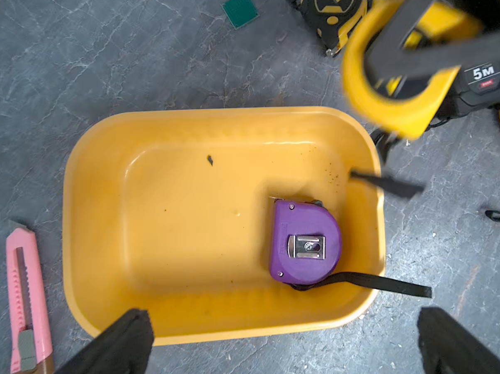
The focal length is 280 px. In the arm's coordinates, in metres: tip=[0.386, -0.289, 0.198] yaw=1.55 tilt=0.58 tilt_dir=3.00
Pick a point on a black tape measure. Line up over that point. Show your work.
Black tape measure: at (332, 6)
Spot straight below the gripper: (263, 247)
Error right in the picture: about 0.065 m
Error up in the picture: about 0.217 m
Picture right, in the arm's axes = (cos(yaw), sin(yaw)) = (cos(1.55), sin(1.55)) = (0.021, 1.000)
Picture up, in the arm's axes = (-sin(yaw), cos(yaw)) = (-1.000, 0.021)
Move = error right * picture right + error up * picture up = 0.065 * (0.021, 1.000) + 0.217 * (-1.000, 0.021) = (-0.216, 0.070) m
Target = tip + move = (0.386, -0.289) + (-0.216, 0.070) = (0.170, -0.219) m
Distance to move = sqrt((-0.216)^2 + 0.070^2) = 0.227 m
Lined up to begin with (within 0.02 m)? 0.227 >= 0.02, so no
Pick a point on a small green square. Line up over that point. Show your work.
Small green square: at (241, 10)
Spot straight below the gripper: (263, 247)
Error right in the picture: about -0.024 m
Error up in the picture: about 0.229 m
Picture right, in the arm's axes = (cos(yaw), sin(yaw)) = (cos(1.55), sin(1.55)) = (0.021, 1.000)
Picture up, in the arm's axes = (-sin(yaw), cos(yaw)) = (-1.000, 0.021)
Move = error right * picture right + error up * picture up = -0.024 * (0.021, 1.000) + 0.229 * (-1.000, 0.021) = (-0.230, -0.019) m
Target = tip + move = (0.386, -0.289) + (-0.230, -0.019) = (0.156, -0.308) m
Distance to move = sqrt((-0.230)^2 + (-0.019)^2) = 0.231 m
Lined up to begin with (within 0.02 m)? 0.231 >= 0.02, so no
